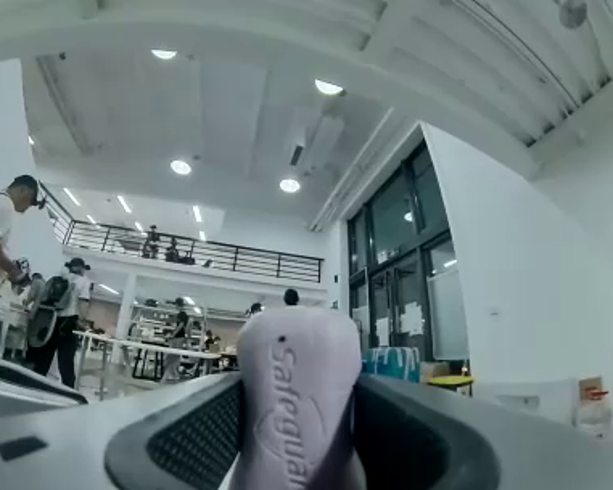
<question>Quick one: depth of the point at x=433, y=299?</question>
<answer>The point at x=433, y=299 has a depth from the camera of 327.3 centimeters.</answer>
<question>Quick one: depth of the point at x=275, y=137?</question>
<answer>The point at x=275, y=137 has a depth from the camera of 495.7 centimeters.</answer>
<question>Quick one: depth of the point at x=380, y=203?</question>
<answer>The point at x=380, y=203 has a depth from the camera of 519.9 centimeters.</answer>
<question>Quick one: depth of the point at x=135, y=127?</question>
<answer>The point at x=135, y=127 has a depth from the camera of 438.9 centimeters.</answer>
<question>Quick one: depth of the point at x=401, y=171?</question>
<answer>The point at x=401, y=171 has a depth from the camera of 452.7 centimeters.</answer>
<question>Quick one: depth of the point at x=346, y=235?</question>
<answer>The point at x=346, y=235 has a depth from the camera of 616.0 centimeters.</answer>
